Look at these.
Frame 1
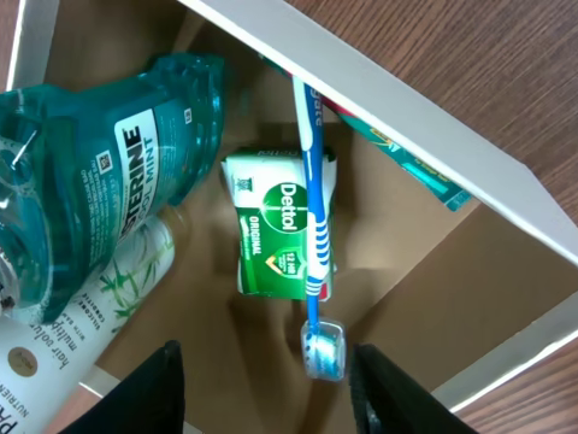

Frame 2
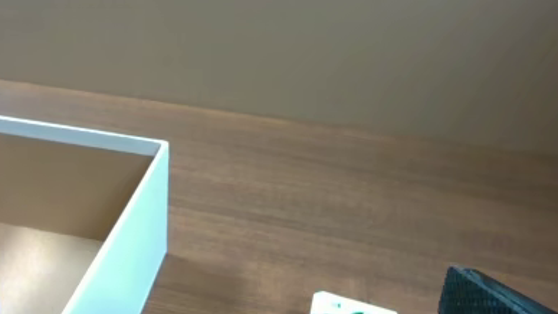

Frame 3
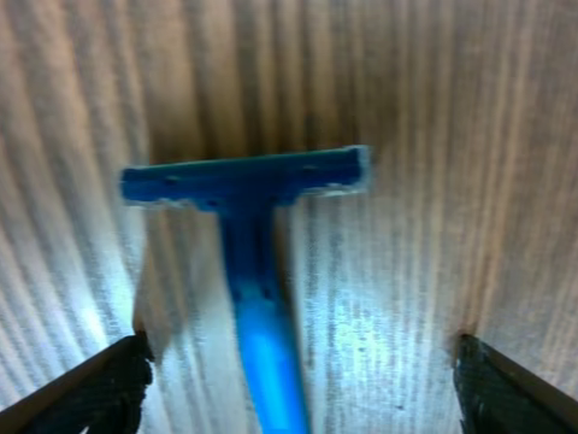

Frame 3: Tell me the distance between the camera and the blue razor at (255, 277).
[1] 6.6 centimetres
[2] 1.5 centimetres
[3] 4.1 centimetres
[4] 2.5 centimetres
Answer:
1
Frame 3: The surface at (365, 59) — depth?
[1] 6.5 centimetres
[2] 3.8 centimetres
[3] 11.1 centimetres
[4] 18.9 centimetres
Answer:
1
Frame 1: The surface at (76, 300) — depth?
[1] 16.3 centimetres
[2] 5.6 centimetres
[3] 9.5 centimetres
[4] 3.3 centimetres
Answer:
1
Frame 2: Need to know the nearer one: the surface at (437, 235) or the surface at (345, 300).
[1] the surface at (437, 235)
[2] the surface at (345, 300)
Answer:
2
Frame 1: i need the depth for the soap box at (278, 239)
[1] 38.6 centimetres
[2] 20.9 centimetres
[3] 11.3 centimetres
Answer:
2
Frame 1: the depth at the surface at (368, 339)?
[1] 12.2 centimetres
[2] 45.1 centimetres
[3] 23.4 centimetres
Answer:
3
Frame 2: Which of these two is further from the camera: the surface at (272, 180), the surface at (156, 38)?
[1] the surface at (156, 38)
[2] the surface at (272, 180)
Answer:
1
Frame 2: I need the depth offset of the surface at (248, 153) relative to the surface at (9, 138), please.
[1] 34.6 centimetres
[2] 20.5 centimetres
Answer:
2
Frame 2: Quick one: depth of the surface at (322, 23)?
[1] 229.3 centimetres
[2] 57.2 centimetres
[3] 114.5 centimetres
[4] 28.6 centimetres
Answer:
2
